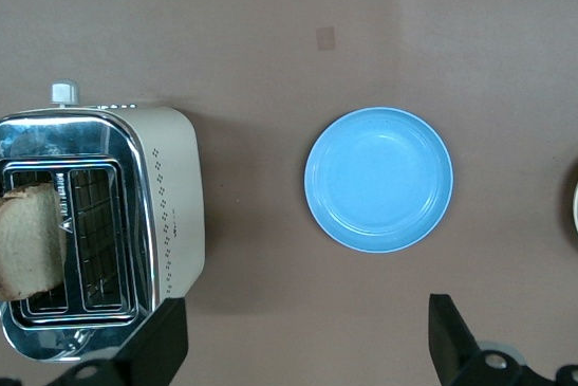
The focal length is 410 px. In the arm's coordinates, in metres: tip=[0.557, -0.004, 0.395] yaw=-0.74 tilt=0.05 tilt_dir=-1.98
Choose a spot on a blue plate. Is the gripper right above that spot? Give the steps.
Blue plate: pixel (378, 171)
Where the gripper would land: (323, 157)
Offset right in the picture ≈ 0.075 m
Offset up in the picture ≈ -0.023 m
Picture right, in the arm's axes = (cos(yaw), sin(yaw)) = (cos(-0.74), sin(-0.74)) = (0.738, -0.674)
Picture up, in the arm's axes = (-sin(yaw), cos(yaw)) = (0.674, 0.738)
Move = offset right × picture right + offset up × picture up = 0.075 × (0.738, -0.674) + (-0.023) × (0.674, 0.738) = (0.040, -0.068) m
New position = tip + move = (0.557, -0.004) + (0.040, -0.068) = (0.597, -0.072) m
Length of the move = √(0.040² + (-0.068)²) = 0.079 m
Lined up (within 0.02 m)? 0.079 ≥ 0.02, so no
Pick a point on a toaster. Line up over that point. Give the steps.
Toaster: pixel (119, 164)
Where the gripper would land: (323, 157)
Offset right in the picture ≈ -0.184 m
Offset up in the picture ≈ 0.023 m
Picture right, in the arm's axes = (cos(yaw), sin(yaw)) = (cos(-0.74), sin(-0.74)) = (0.738, -0.674)
Picture up, in the arm's axes = (-sin(yaw), cos(yaw)) = (0.674, 0.738)
Move = offset right × picture right + offset up × picture up = -0.184 × (0.738, -0.674) + 0.023 × (0.674, 0.738) = (-0.120, 0.141) m
New position = tip + move = (0.557, -0.004) + (-0.120, 0.141) = (0.437, 0.137) m
Length of the move = √((-0.120)² + 0.141²) = 0.185 m
Lined up to begin with (within 0.02 m)? 0.185 ≥ 0.02, so no
